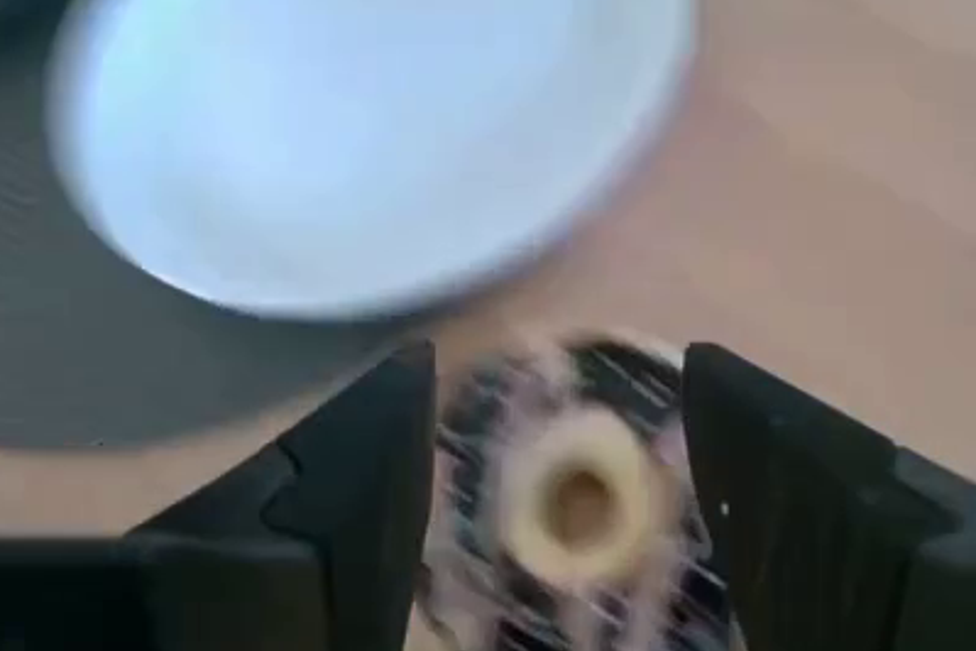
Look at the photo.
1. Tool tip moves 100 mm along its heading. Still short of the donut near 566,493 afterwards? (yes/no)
No
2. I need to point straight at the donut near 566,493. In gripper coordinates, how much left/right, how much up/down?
Right: 6 mm; down: 58 mm
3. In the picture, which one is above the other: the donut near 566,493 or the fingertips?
The fingertips
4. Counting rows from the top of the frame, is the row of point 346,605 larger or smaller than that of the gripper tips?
Larger
